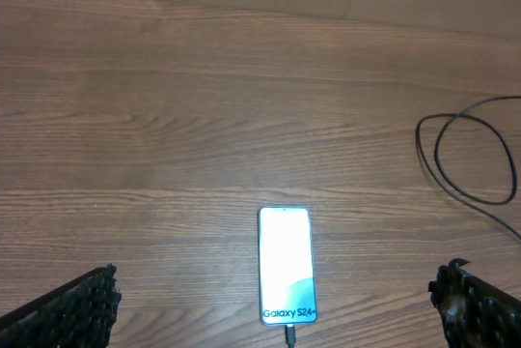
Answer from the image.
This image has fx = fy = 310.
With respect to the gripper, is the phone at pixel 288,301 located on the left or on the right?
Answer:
From the hand's current position, the phone at pixel 288,301 is to the right.
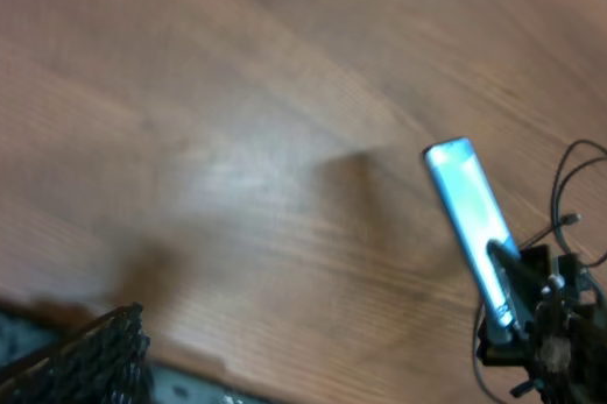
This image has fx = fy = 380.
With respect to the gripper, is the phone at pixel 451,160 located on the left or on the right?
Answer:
From the hand's current position, the phone at pixel 451,160 is to the right.
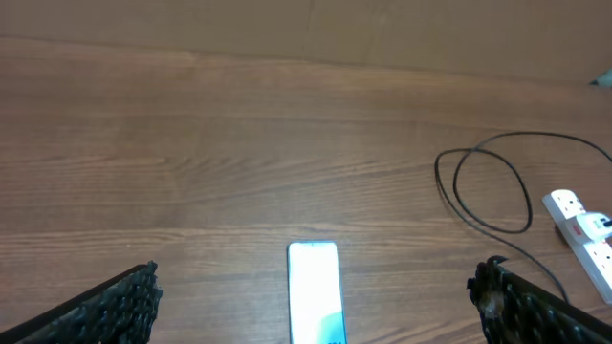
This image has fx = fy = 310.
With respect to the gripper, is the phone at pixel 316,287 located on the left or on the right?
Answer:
From the hand's current position, the phone at pixel 316,287 is to the right.
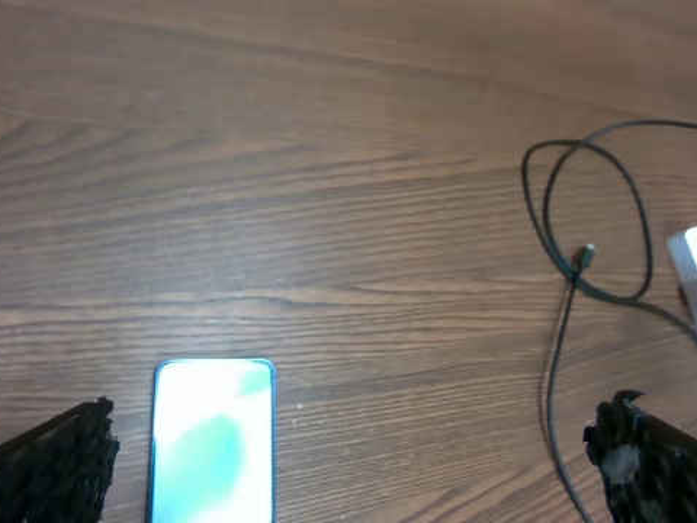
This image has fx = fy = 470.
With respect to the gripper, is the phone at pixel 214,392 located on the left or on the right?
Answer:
From the hand's current position, the phone at pixel 214,392 is to the left.
